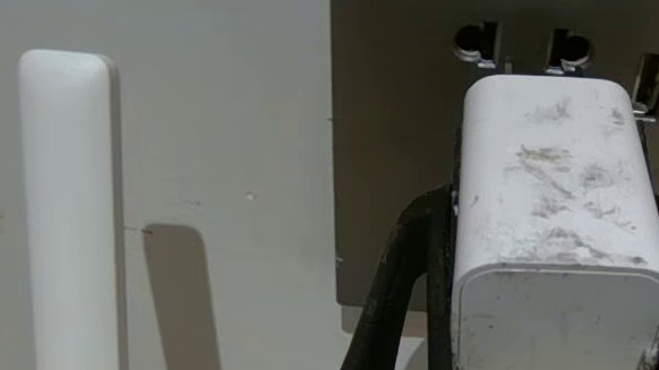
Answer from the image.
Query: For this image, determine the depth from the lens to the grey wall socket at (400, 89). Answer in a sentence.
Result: Its depth is about 5.7 inches.
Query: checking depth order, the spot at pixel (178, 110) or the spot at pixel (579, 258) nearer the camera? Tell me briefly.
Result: The spot at pixel (579, 258), by the look of it.
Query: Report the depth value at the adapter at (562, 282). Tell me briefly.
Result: Roughly 3.7 inches from the viewpoint.
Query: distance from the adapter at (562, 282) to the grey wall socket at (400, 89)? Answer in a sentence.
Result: I get 2.4 inches.
